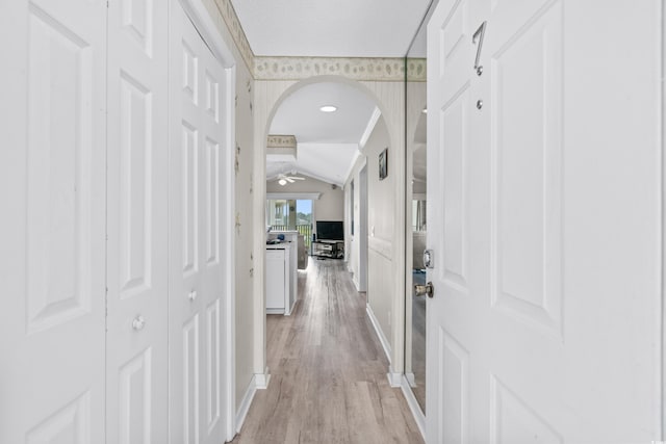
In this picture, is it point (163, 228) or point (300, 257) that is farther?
point (300, 257)

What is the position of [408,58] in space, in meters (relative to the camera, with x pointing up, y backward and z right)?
(1.16, -2.56, 0.54)

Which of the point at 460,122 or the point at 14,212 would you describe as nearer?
the point at 14,212

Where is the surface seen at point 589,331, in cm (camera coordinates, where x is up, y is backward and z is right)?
(-17, -58, 41)

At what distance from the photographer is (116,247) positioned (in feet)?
2.93

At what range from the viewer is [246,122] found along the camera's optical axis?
7.72 feet

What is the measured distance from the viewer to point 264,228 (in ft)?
8.87

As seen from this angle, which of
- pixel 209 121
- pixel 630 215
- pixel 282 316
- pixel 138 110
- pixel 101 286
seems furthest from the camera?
pixel 282 316

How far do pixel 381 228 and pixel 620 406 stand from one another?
3466mm

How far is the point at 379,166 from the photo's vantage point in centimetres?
402

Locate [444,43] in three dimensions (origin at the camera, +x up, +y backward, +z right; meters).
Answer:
(0.63, -1.28, 0.40)

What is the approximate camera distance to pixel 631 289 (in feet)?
1.64

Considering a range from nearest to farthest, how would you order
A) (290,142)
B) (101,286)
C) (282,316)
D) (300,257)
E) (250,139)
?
(101,286), (250,139), (282,316), (290,142), (300,257)

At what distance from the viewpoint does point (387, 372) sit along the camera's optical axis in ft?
9.55

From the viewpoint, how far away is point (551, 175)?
0.69 m

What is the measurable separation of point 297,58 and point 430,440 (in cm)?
244

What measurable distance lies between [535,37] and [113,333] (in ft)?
3.78

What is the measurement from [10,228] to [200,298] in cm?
102

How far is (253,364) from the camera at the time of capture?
2621 millimetres

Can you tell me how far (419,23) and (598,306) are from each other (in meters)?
2.06

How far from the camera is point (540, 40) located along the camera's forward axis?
2.35 feet

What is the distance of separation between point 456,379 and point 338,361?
2166mm

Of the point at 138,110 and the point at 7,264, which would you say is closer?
the point at 7,264
